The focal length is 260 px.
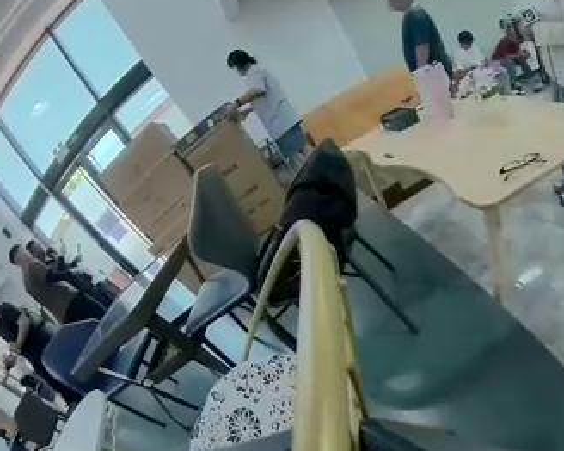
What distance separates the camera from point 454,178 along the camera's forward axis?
2.098ft

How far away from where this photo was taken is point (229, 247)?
900 millimetres

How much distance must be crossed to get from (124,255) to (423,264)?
194.05 inches

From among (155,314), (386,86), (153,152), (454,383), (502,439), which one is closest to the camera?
(502,439)

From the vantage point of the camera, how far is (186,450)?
108.9 cm

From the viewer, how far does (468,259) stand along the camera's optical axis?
1198 millimetres

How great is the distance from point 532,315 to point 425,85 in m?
1.199

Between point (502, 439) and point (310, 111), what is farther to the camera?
point (310, 111)

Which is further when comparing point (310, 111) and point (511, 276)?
point (310, 111)

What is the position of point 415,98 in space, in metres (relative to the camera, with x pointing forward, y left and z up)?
(3.261, -1.677, 1.833)

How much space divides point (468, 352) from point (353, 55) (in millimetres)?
3780

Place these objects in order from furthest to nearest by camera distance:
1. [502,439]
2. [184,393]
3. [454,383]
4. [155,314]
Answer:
[184,393], [155,314], [454,383], [502,439]

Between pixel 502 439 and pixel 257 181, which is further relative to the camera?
pixel 257 181

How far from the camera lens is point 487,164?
59.4cm

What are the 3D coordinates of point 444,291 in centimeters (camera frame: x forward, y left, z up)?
(83.7, -61.0, -23.2)

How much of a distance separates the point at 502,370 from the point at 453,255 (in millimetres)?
936

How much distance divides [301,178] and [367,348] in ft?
2.211

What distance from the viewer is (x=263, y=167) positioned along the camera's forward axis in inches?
104.29

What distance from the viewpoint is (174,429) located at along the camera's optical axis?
50.47 inches

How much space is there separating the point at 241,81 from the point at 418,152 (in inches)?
122.66

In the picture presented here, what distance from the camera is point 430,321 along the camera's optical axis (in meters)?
0.778

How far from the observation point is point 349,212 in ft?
1.975

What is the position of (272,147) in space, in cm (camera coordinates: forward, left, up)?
(316.1, 12.6, 89.9)
